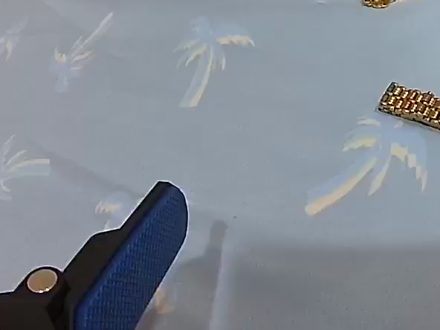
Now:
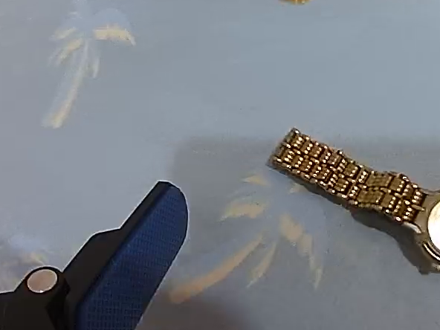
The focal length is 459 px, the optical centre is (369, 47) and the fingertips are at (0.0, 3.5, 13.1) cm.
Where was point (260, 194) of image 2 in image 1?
[372, 130]
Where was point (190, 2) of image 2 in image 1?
[295, 14]
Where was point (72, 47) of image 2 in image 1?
[198, 52]
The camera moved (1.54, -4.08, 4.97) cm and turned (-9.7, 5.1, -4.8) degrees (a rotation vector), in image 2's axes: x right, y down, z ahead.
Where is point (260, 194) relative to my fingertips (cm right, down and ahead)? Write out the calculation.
In image 1: (372, 130)
Lens distortion: noticeable, but triangulation still works here
Without the rotation = (372, 130) rotated by (9.7, -5.1, 4.8) degrees = (328, 50)
Shift in y = 50 − 194 = -144 px
Pixels from centre = 50 − 47 = 3 px
Depth = (focal length × move down − pixels from centre × move ahead) / shift = (459 × (-4.08) − 3 × 4.97) / (-144) = (-1872.72 − 14.91) / (-144) = -1887.63 / (-144) = 13.1 cm
Right of the camera ≈ -3.3 cm
Down from the camera ≈ 4.4 cm
From the fingertips = (right, down, depth) − fingertips = (-3.3, 4.4, 13.1) − (0.0, 3.5, 13.1) = (-3.3, 0.9, 0.0) cm
Between the fingers? maybe
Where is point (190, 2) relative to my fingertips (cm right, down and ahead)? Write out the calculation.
In image 1: (295, 14)
Lens distortion: noticeable, but triangulation still works here
Without the rotation = (295, 14) rotated by (9.7, -5.1, 4.8) degrees = (256, -75)
Shift in y = -75 − 2 = -77 px
Pixels from centre = -75 − 47 = -122 px
Depth = (focal length × move down − pixels from centre × move ahead) / shift = (459 × (-4.08) − (-122) × 4.97) / (-77) = (-1872.72 − (-606.34)) / (-77) = -1266.38 / (-77) = 16.4 cm
Right of the camera ≈ -6.8 cm
Down from the camera ≈ -1.7 cm
From the fingertips = (right, down, depth) − fingertips = (-6.8, -1.7, 16.4) − (0.0, 3.5, 13.1) = (-6.8, -5.2, 3.3) cm
Between the fingers? no
